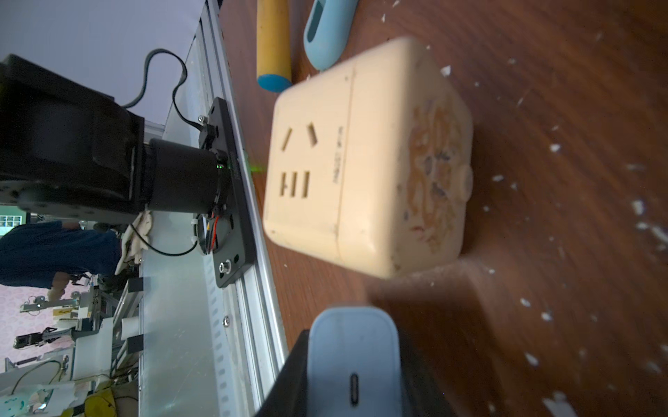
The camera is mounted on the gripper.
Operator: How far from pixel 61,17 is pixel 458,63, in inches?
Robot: Somewhere around 23.1 inches.
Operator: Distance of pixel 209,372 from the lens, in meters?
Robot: I'd say 0.246 meters.
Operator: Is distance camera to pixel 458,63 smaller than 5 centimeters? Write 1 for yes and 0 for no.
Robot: 0
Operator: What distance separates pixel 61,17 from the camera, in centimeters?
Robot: The camera is 36.2 centimeters from pixel 61,17.
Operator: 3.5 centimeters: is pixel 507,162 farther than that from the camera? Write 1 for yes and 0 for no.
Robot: 1
